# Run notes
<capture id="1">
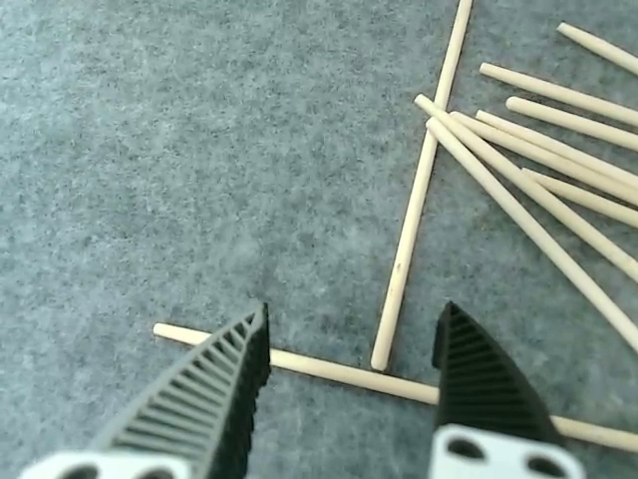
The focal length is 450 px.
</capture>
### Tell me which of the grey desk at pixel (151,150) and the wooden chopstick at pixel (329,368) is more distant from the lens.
grey desk

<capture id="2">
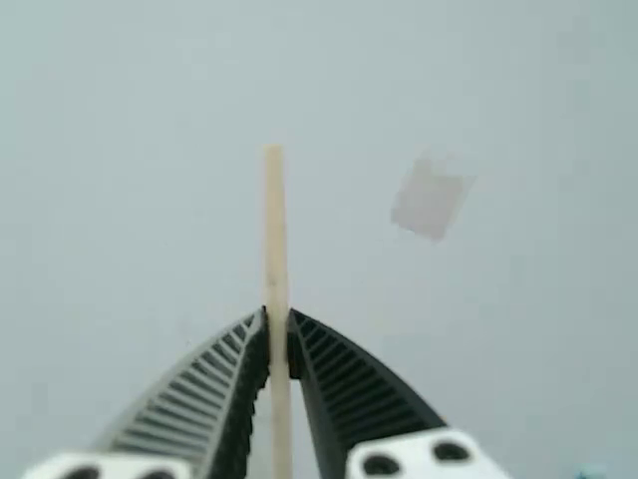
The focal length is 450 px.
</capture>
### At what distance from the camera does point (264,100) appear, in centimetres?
36.3

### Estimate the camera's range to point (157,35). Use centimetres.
33.6

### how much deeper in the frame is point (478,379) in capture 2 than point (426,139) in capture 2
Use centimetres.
8.1

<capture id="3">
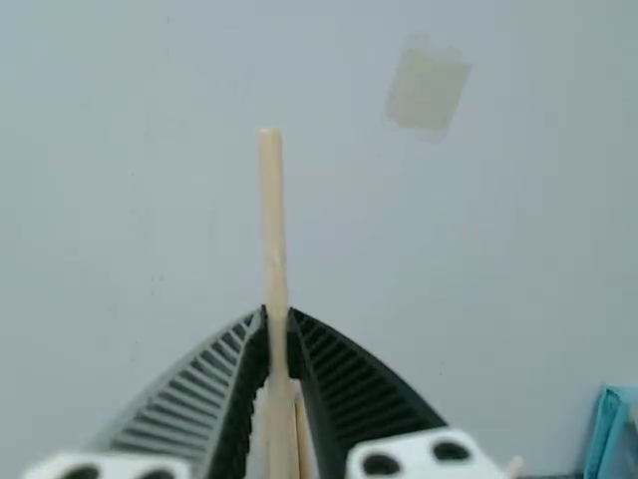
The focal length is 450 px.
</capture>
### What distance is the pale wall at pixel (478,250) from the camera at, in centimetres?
40.8

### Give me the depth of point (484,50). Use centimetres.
35.5

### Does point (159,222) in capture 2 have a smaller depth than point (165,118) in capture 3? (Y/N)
N.

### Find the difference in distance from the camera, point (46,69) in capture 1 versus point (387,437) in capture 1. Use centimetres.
5.5

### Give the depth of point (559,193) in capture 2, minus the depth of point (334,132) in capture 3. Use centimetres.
7.2

